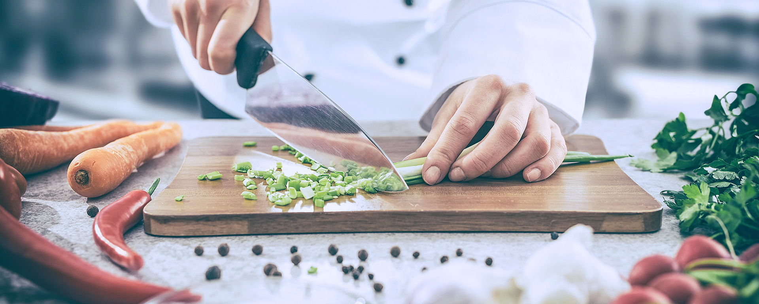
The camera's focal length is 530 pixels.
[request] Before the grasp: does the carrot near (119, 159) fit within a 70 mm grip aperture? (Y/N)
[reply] Y
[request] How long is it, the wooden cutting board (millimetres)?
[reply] 403 mm
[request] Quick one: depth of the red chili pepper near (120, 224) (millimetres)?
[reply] 395 mm
